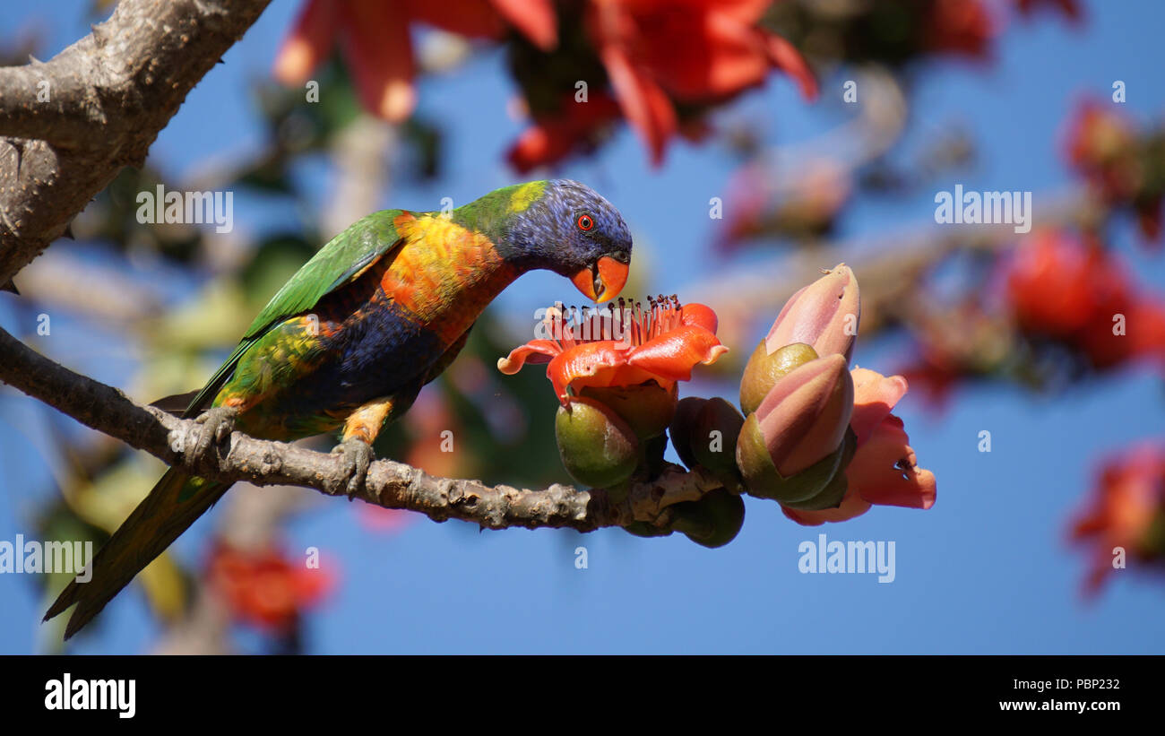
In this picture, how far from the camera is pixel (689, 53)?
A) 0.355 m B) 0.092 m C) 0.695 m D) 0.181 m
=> C
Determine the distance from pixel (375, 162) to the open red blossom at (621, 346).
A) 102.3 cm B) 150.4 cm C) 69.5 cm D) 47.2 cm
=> C
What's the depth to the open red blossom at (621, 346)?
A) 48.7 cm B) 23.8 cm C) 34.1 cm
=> A
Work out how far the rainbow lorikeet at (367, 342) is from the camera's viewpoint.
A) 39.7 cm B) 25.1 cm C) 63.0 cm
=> C
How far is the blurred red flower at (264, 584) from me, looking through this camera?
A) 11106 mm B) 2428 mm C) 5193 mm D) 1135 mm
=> D
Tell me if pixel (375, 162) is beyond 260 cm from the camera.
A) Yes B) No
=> B
